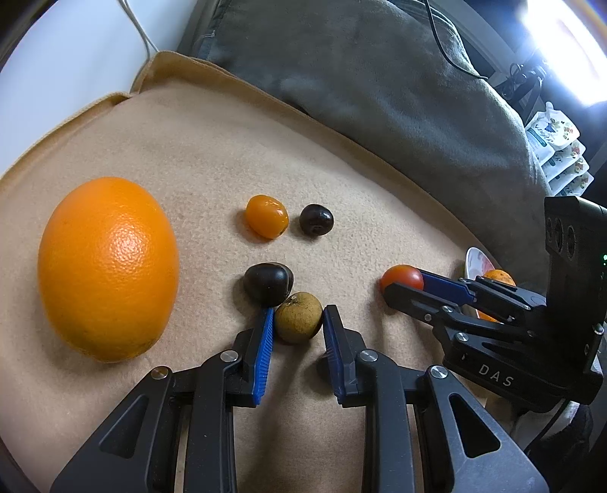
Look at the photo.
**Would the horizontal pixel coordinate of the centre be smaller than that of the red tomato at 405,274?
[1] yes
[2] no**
1

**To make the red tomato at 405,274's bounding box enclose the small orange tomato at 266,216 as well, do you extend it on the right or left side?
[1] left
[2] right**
1

